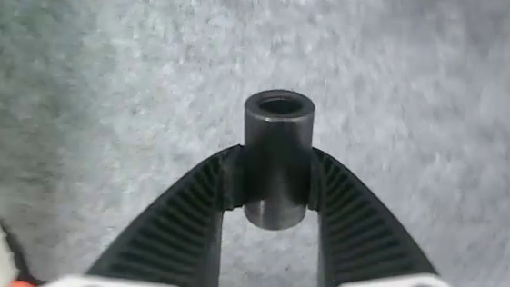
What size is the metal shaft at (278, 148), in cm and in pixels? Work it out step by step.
Physical size ≈ 4.2 cm
Edges: (278, 229), (279, 90)
Size in the image = √((279 - 278)² + (229 - 90)²) = 139 px
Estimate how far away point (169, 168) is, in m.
0.240
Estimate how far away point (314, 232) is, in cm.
25.7
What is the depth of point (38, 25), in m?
0.208
